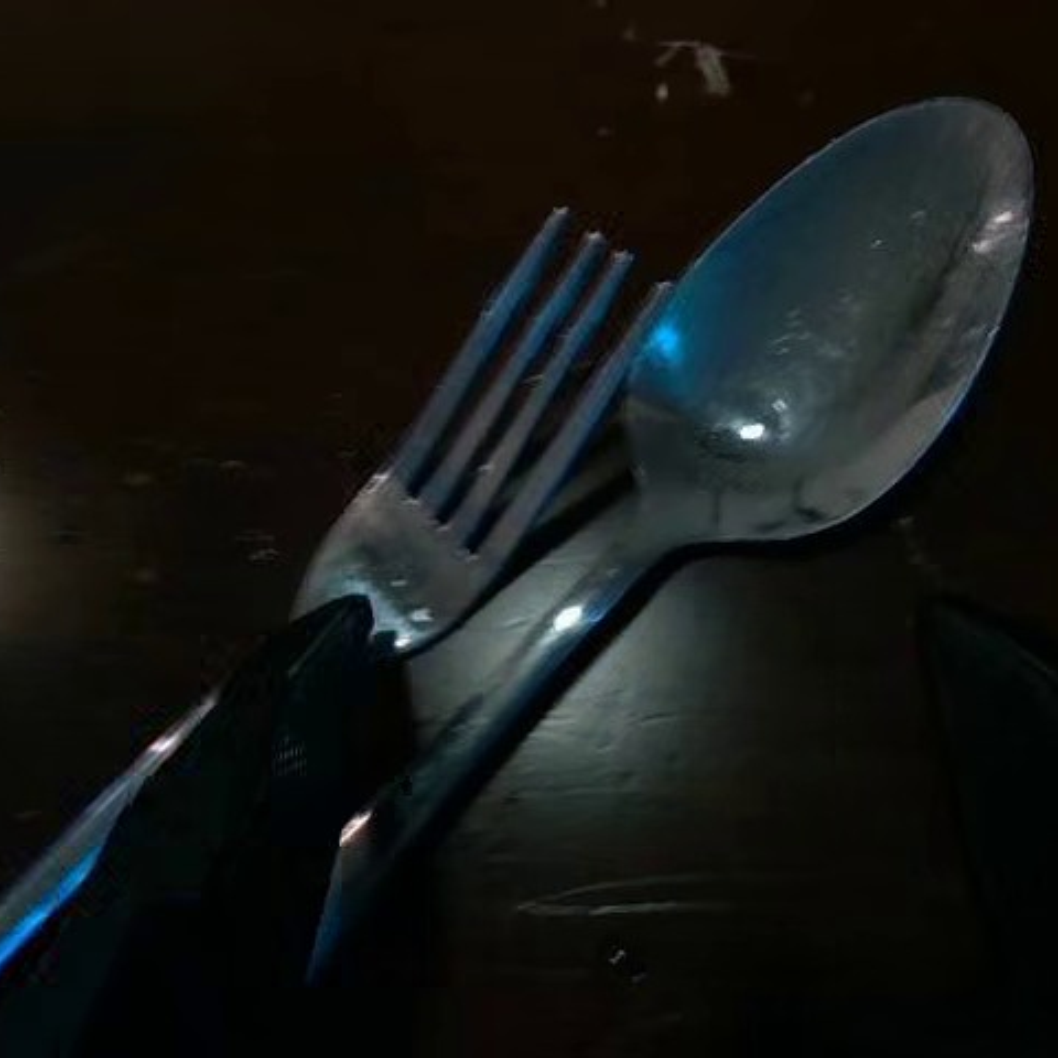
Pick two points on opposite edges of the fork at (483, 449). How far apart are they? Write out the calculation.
Physical size ≈ 2.0 cm
Edge pixels: (423, 407), (549, 496)
Size in the image = √((549 − 423)² + (496 − 407)²) = 154 px
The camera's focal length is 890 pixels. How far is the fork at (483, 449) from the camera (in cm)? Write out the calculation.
Distance from the camera = focal length × physical size ÷ size in the image = 890 × 2.0 ÷ 154 = 11.6 cm
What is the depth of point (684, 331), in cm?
11.3
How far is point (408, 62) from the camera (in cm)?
14.7
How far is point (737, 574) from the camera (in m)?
0.109
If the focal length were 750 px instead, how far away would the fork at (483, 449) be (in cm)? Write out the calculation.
Distance from the camera = focal length × physical size ÷ size in the image = 750 × 2.0 ÷ 154 = 9.7 cm
